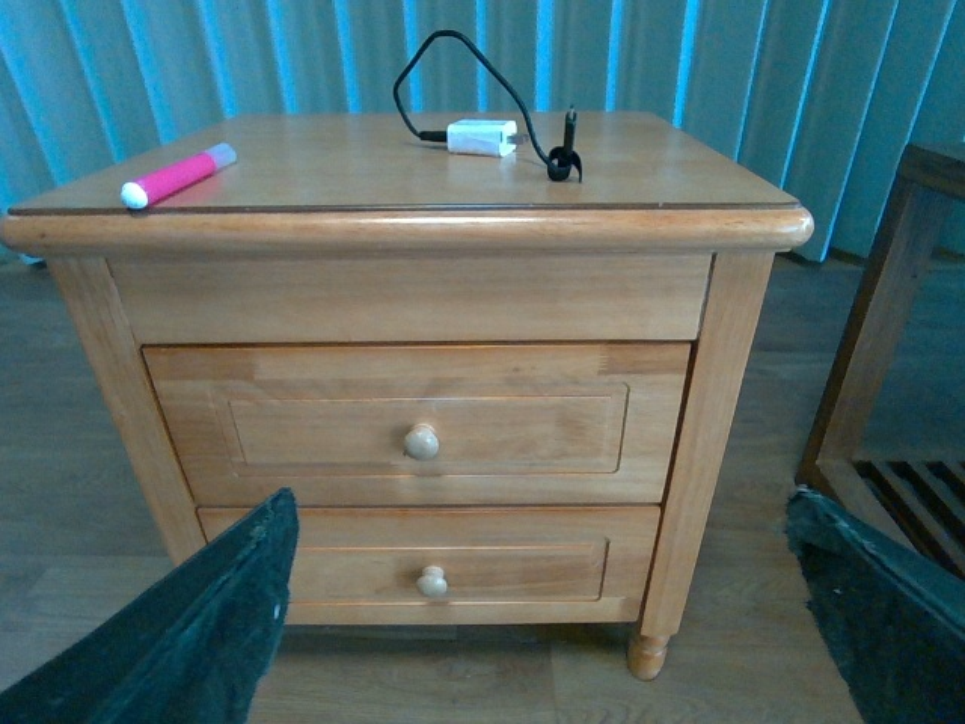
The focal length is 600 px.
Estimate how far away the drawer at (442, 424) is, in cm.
43.8
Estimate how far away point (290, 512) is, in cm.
9.5
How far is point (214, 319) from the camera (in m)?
0.389
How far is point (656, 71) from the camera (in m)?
1.343
